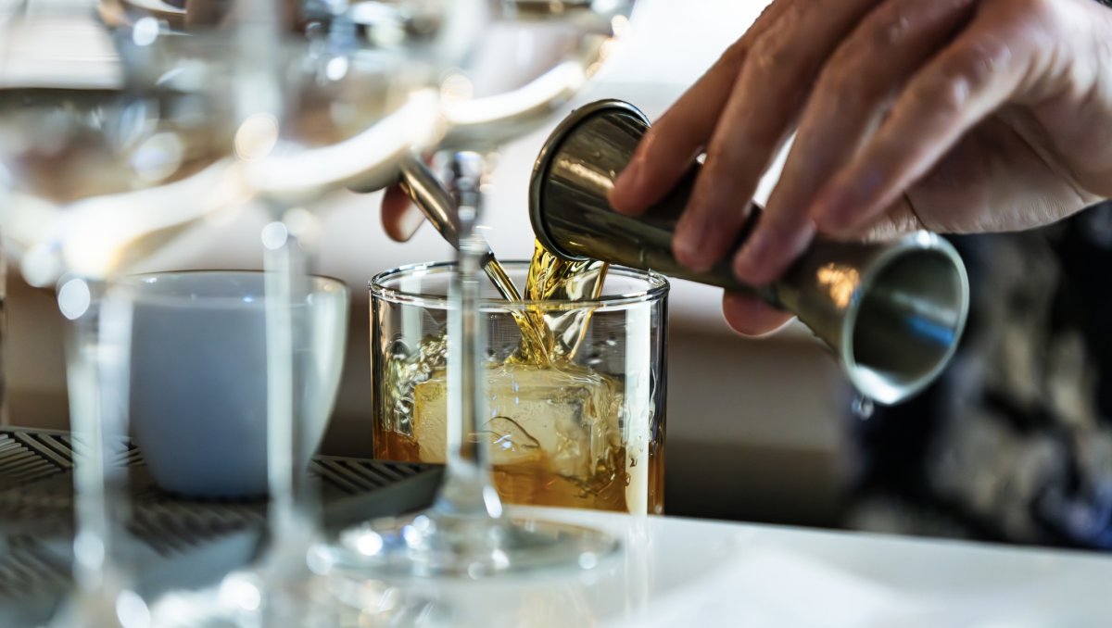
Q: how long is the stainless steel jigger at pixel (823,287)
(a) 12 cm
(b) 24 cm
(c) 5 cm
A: a
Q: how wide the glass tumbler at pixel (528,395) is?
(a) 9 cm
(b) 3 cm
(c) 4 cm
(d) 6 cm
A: a
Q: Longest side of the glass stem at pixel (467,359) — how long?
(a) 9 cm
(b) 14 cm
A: a
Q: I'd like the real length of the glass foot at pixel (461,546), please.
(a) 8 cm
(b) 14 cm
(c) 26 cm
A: a
